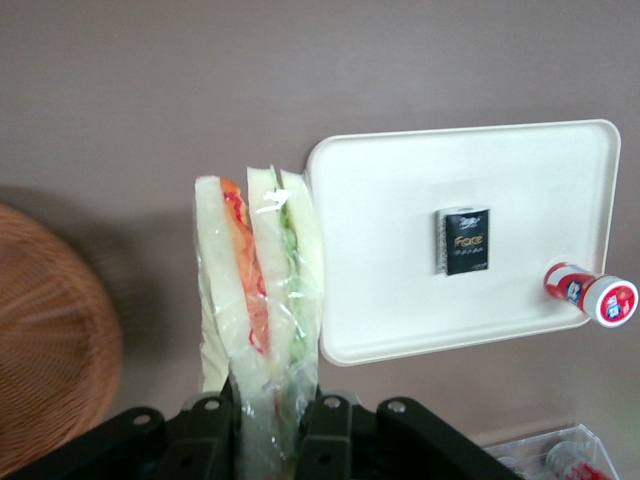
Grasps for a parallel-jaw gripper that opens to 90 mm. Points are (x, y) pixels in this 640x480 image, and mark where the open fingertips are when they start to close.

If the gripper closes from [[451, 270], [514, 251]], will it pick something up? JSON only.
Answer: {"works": false, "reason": "finger_hits_object"}

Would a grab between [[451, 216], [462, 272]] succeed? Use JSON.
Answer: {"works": false, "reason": "finger_hits_object"}

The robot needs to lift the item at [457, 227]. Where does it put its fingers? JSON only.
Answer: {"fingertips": [[439, 275], [443, 204]]}

